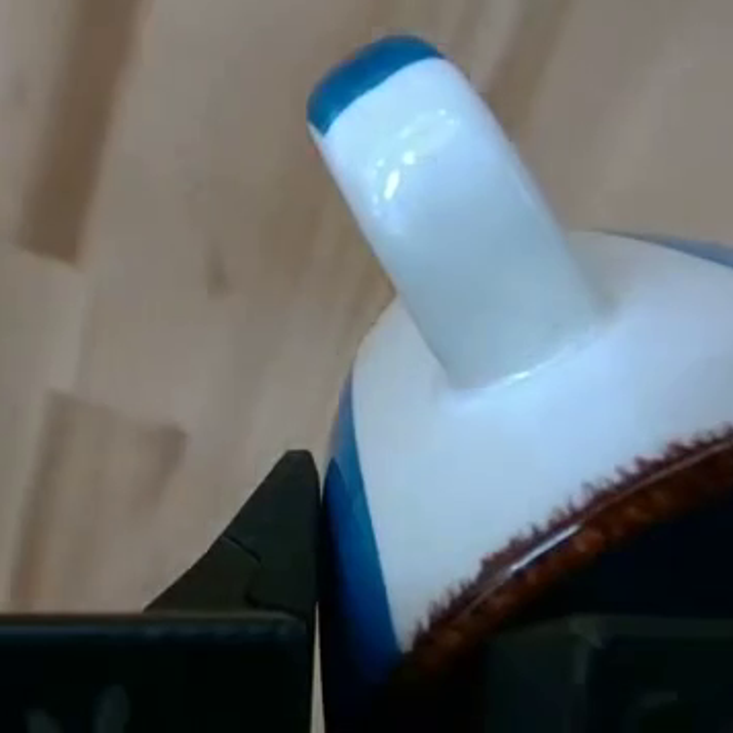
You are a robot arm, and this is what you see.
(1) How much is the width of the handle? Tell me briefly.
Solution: I'd estimate 1.6 centimetres.
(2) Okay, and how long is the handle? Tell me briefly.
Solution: Estimated 3.5 centimetres.
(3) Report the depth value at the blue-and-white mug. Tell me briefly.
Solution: Depth: 5.7 centimetres.
